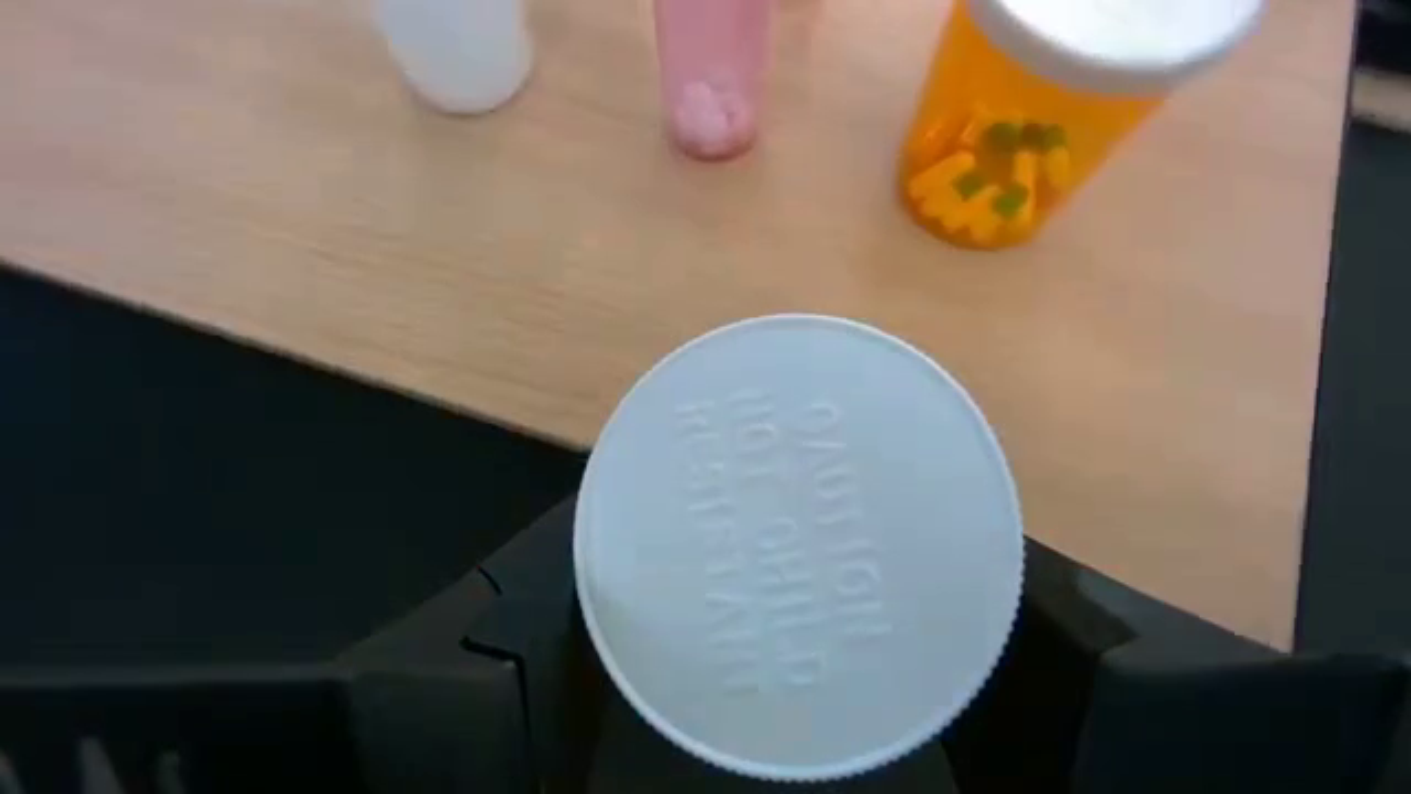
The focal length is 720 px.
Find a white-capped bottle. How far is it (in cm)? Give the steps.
Position in the image: (457, 40)
Edge pixels: (393, 56), (530, 56)
Size in pixels = 530 − 393 = 137 px
Real size ≈ 3.1 cm
Distance = focal length × real size / size in pixels = 720 × 3.1 / 137 = 16.3 cm
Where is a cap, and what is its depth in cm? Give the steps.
Position in the image: (801, 528)
Edge pixels: (574, 548), (1021, 548)
Size in pixels = 1021 − 574 = 447 px
Real size ≈ 4.4 cm
Distance = focal length × real size / size in pixels = 720 × 4.4 / 447 = 7.1 cm
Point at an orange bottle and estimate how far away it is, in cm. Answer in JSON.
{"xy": [1054, 69], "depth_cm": 10.7}
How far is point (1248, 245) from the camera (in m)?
0.163
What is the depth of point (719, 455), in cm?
7.6
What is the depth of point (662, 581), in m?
0.073
